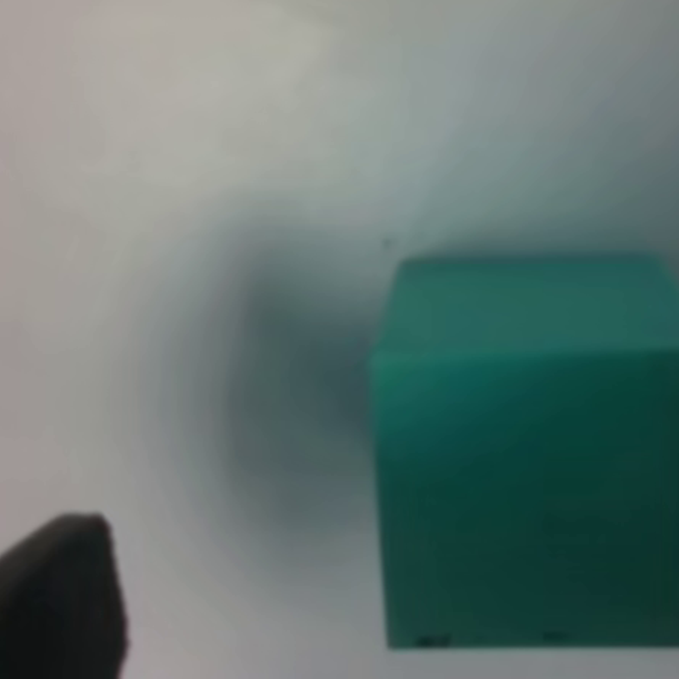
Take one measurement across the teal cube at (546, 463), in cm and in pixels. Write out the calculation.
Physical span ≈ 5.3 cm
Opposite edges: (544, 254), (548, 648)
Apparent span = √((548 - 544)² + (648 - 254)²) = 394 px
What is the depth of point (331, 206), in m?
0.13
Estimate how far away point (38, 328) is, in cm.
13.6
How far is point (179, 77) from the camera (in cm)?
12.7
